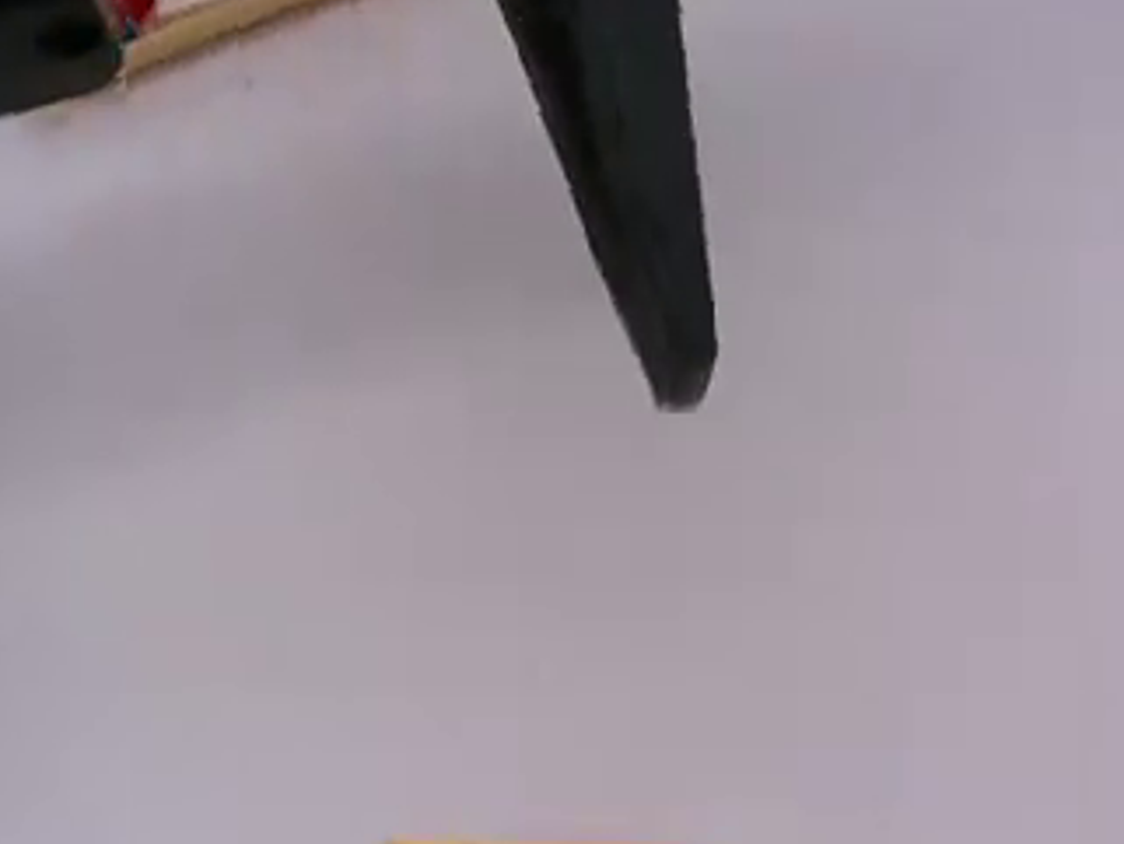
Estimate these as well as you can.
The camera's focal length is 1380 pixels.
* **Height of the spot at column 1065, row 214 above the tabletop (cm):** 0.0
